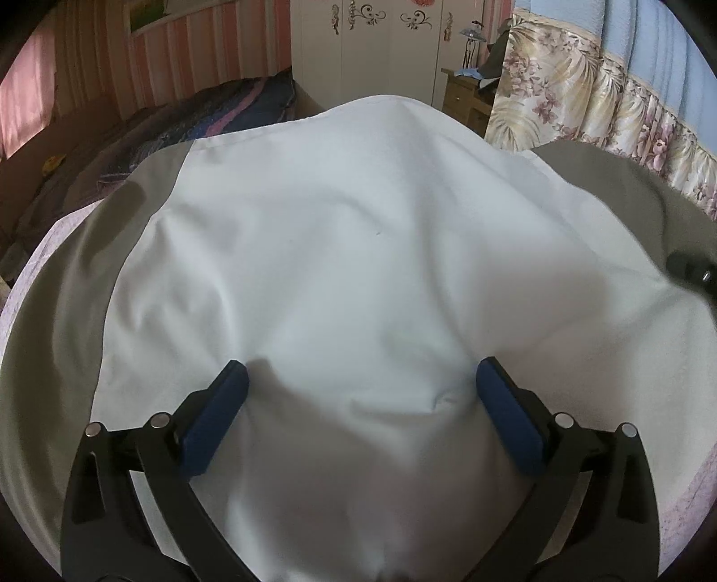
Input: How far away from the viewer does the large white garment at (359, 246) sit (meters)?
Output: 0.133 m
Input: what is distance of the wooden nightstand at (466, 94) to the camera
[meters]
Output: 1.224 m
Input: Estimate depth: point (516, 101). [meters]
Output: 0.304 m
Input: Less than 0.12 m between the lens and point (255, 448)?
Output: yes
Input: Distance of the dark striped blanket at (215, 112) from the lens (meters)?
Output: 1.112 m
